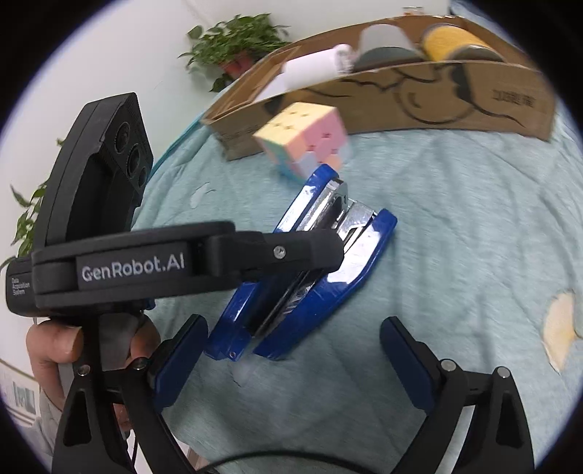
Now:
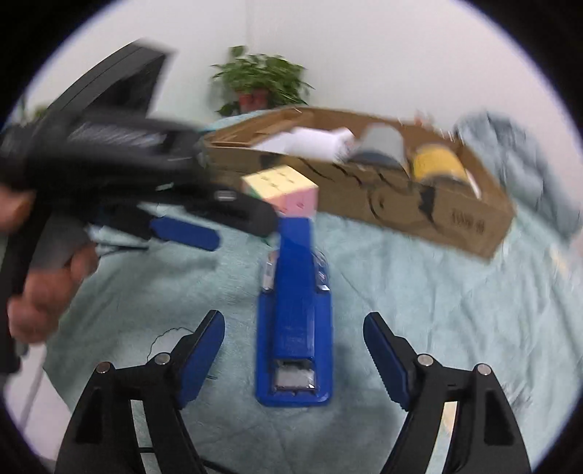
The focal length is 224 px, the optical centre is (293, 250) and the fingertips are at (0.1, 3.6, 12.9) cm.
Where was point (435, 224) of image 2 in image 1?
[480, 107]
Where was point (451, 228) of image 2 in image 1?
[498, 108]
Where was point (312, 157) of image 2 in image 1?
[316, 82]
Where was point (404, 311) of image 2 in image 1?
[485, 222]
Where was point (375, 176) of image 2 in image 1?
[393, 74]
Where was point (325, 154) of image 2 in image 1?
[328, 74]
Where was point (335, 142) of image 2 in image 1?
[333, 58]
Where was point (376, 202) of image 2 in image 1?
[408, 103]
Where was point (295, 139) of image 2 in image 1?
[292, 74]
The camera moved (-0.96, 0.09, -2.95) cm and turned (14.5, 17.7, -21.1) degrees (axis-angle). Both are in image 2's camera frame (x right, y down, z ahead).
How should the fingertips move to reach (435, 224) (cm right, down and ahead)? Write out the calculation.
Same point in image 1: (480, 107)
Lens distortion: too large to triangulate
Estimated depth ≈ 19.7 cm
Right of the camera ≈ 14.7 cm
Down from the camera ≈ -2.7 cm
From the fingertips = (right, down, depth) - fingertips = (14.7, -2.7, 19.7) - (0.1, 3.6, 12.9) = (14.6, -6.3, 6.8) cm
Between the fingers? no
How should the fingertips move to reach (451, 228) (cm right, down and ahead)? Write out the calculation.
Same point in image 1: (498, 108)
Lens distortion: too large to triangulate
Estimated depth ≈ 19.0 cm
Right of the camera ≈ 16.4 cm
Down from the camera ≈ -2.3 cm
From the fingertips = (right, down, depth) - fingertips = (16.4, -2.3, 19.0) - (0.1, 3.6, 12.9) = (16.3, -5.9, 6.1) cm
Between the fingers? no
